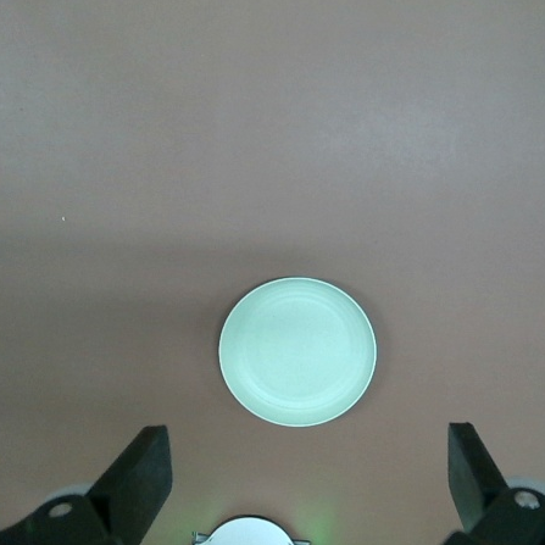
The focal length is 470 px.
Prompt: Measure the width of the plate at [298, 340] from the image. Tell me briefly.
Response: Maybe 22.3 centimetres.

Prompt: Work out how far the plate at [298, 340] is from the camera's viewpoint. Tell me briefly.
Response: Roughly 68.6 centimetres.

